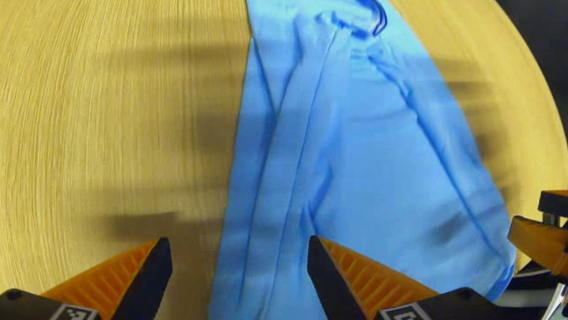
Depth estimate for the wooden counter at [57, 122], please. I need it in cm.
18.4 cm
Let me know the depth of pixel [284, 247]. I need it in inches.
8.0 in
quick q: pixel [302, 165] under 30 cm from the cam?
yes
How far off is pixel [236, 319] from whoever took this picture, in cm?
18.0 cm
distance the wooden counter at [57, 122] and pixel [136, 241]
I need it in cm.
13.9 cm
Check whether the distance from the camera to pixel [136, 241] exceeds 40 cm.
no
